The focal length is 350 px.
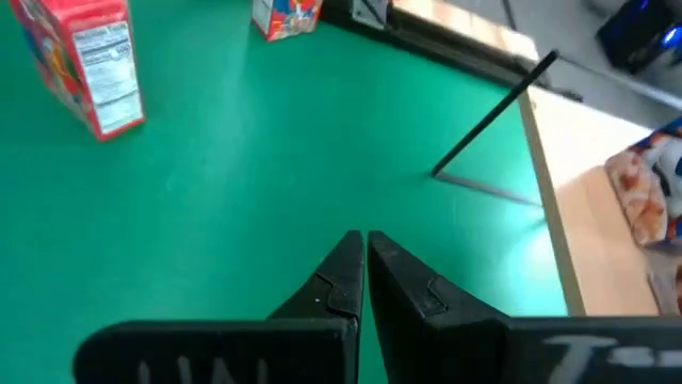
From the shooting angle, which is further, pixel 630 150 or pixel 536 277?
pixel 536 277

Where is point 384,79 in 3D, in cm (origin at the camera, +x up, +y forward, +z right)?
(14.8, 46.3, 6.0)

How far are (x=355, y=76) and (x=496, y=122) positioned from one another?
0.710 ft

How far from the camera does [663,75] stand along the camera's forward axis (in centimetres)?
285.4

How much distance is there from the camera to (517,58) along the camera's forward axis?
582 mm

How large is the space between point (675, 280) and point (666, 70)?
3.851 m

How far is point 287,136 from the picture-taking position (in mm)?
366

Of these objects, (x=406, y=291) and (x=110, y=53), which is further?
(x=110, y=53)

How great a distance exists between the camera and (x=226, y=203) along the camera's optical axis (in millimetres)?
309

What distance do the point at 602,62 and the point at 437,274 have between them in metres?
3.649

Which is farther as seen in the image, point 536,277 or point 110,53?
point 536,277

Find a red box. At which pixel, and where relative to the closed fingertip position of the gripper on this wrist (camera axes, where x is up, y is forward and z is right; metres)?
(95,64), offset (0.106, 0.129, -0.180)

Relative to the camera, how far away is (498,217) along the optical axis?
411 mm

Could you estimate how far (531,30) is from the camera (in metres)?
2.692

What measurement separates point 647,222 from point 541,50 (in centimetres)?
290.2

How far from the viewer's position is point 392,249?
0.090 metres

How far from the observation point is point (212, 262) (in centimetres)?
28.0

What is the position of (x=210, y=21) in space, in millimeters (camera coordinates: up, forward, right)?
(201, 411, -154)
